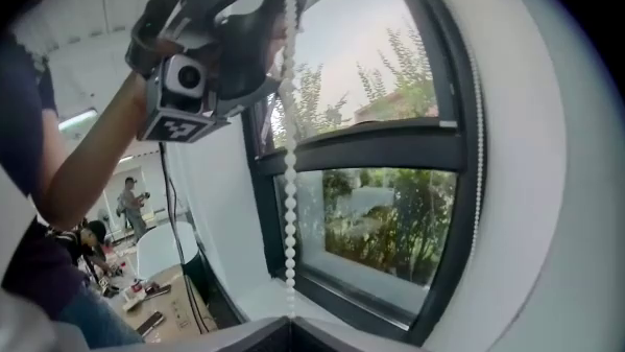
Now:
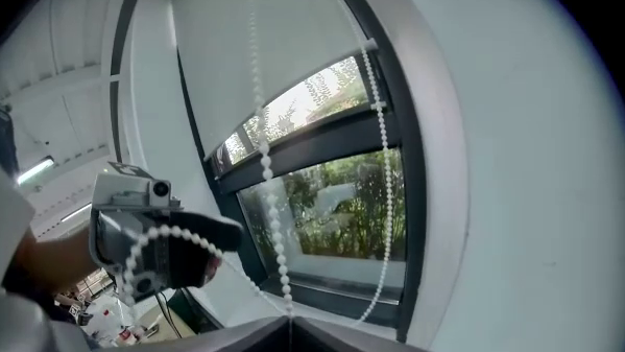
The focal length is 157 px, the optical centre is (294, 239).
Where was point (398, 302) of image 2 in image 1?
[408, 328]
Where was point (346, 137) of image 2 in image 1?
[404, 146]
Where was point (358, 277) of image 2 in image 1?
[375, 289]
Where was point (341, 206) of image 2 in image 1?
[375, 212]
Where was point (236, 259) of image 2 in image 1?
[259, 241]
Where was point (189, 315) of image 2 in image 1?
[201, 280]
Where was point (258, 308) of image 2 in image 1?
[269, 293]
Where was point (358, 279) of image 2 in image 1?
[374, 292]
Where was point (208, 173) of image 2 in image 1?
[249, 151]
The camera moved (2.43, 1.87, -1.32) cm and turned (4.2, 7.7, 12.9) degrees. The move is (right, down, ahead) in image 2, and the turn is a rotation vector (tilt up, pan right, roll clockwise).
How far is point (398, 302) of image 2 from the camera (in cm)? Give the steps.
In image 1: (408, 328)
Lens distortion: too large to triangulate
Depth ~ 52.7 cm
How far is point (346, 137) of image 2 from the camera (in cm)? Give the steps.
In image 1: (404, 146)
Lens distortion: too large to triangulate
Depth ~ 31.6 cm
